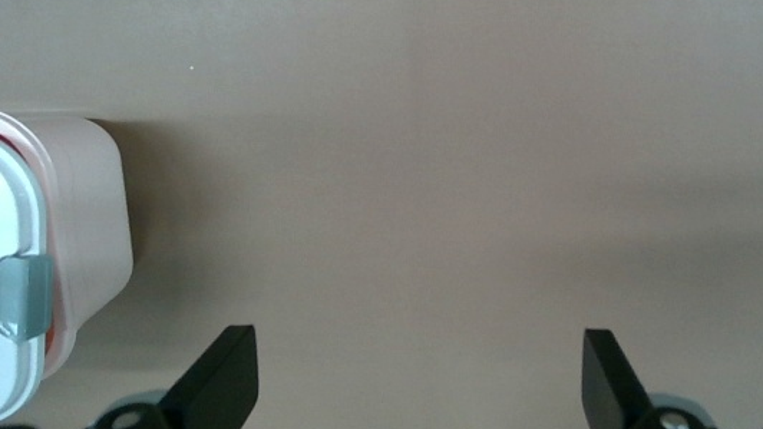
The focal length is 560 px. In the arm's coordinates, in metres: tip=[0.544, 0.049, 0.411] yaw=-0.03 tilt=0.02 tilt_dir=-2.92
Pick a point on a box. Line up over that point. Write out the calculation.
Box: pixel (79, 211)
Spot straight below the gripper: (454, 152)
Error right in the picture ≈ -0.321 m
Error up in the picture ≈ -0.035 m
Picture right, in the arm's axes = (cos(yaw), sin(yaw)) = (cos(-0.03), sin(-0.03)) = (1.000, -0.030)
Picture up, in the arm's axes = (-sin(yaw), cos(yaw)) = (0.030, 1.000)
Move = error right × picture right + error up × picture up = -0.321 × (1.000, -0.030) + (-0.035) × (0.030, 1.000) = (-0.322, -0.025) m
Goal = tip + move = (0.544, 0.049) + (-0.322, -0.025) = (0.222, 0.024) m
Distance to move = √((-0.322)² + (-0.025)²) = 0.323 m
Lined up before the move (within 0.02 m)? 0.323 ≥ 0.02, so no
